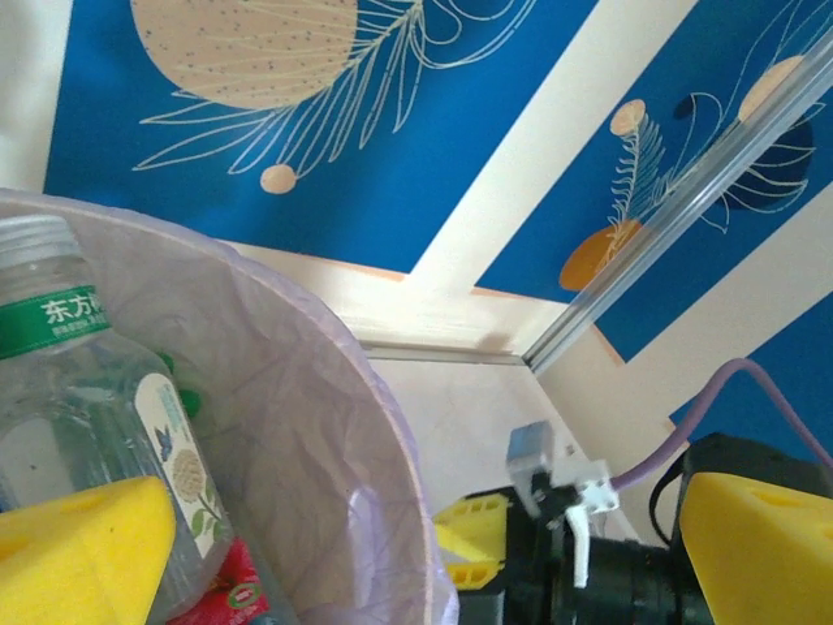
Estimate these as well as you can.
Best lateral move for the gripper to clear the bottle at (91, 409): right.
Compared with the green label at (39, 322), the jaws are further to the right in the image.
